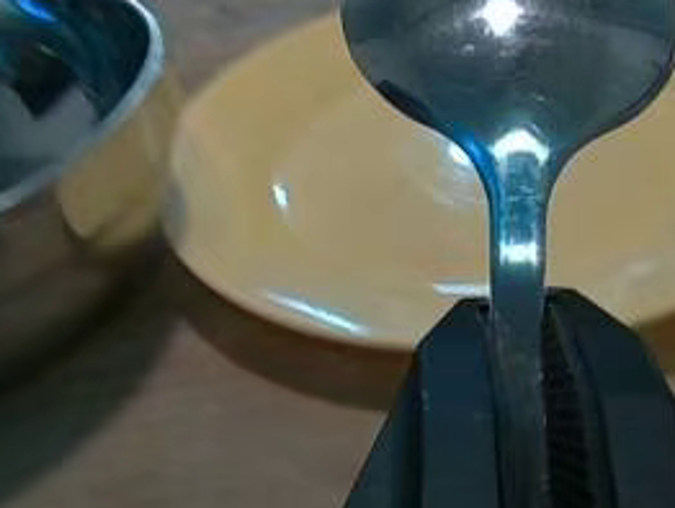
[INFO] point [279, 21] vs point [619, 351] depth delta (inches): 13
[INFO] the metal spoon at [511, 34] depth (from camera) (inches): 5
[INFO] larger camera distance point [289, 488] or point [271, 254]: point [271, 254]
[INFO] depth to point [367, 382] (inches): 10
[INFO] depth of point [542, 318] (inches): 4
[INFO] point [477, 339] z-depth (inches): 4
[INFO] 3D dist the metal spoon at [511, 34] to point [279, 21] (inches): 11
